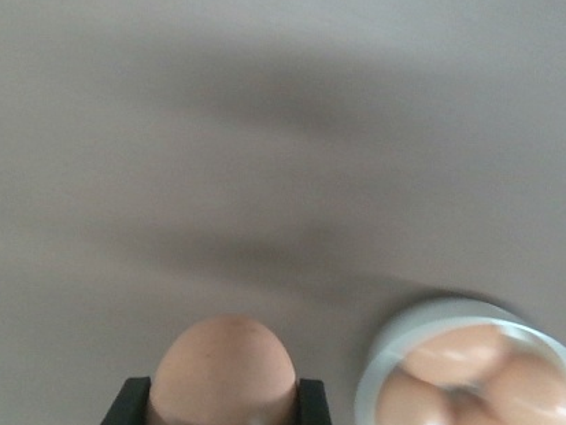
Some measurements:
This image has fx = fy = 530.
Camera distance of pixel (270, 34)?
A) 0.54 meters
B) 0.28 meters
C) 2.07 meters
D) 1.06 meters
B)
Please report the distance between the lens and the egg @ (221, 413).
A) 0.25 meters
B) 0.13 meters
B)
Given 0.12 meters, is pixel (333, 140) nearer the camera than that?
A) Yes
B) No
B)
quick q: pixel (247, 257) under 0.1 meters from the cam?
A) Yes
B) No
B)
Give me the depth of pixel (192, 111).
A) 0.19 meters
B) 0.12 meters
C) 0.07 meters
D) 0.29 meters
D)
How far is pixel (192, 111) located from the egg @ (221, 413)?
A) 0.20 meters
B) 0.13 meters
A)
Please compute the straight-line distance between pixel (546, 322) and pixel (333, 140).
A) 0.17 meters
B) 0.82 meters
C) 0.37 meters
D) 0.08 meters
A)
